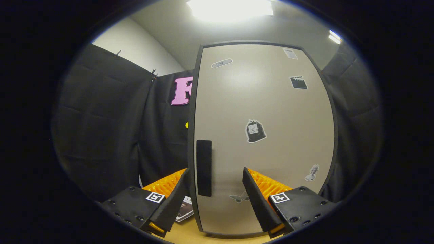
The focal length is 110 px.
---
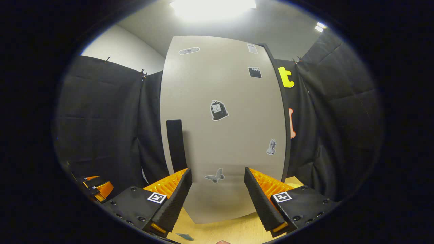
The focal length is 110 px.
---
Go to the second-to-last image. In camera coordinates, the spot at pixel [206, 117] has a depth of 23.7 centimeters.
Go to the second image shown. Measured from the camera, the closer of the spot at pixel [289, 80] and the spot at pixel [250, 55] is the spot at pixel [250, 55].
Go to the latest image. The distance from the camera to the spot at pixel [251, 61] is 28.9 centimeters.
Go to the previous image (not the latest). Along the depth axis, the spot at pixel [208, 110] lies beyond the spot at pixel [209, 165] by 4.2 centimeters.
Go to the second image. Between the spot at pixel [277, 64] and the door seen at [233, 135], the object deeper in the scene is the spot at pixel [277, 64].
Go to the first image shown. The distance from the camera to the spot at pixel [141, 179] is 78.2 centimeters.
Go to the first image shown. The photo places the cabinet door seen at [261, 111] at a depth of 20.9 centimeters.
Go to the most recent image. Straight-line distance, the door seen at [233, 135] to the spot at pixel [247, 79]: 18.9 centimeters.
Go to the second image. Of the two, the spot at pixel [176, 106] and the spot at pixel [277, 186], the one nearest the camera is the spot at pixel [277, 186].
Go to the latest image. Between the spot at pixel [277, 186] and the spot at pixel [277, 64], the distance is 124.1 centimeters.
